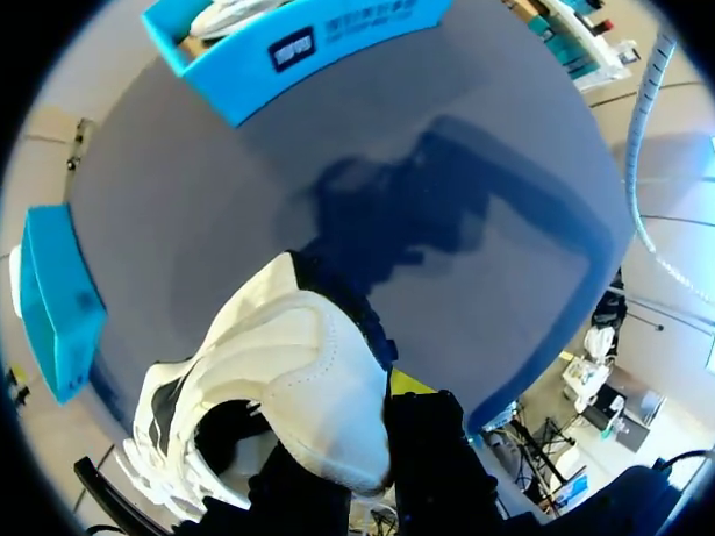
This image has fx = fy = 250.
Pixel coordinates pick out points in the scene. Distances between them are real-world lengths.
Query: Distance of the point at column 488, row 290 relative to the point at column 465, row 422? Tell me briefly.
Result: Around 0.252 m, point to point.
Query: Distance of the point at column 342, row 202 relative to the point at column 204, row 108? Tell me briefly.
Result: Around 0.258 m, point to point.
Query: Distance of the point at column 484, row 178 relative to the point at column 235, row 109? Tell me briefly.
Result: Around 0.333 m, point to point.
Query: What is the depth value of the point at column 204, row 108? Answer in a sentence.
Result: It's about 0.243 m away.
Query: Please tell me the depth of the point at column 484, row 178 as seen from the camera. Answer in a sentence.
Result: I'd say 0.288 m.
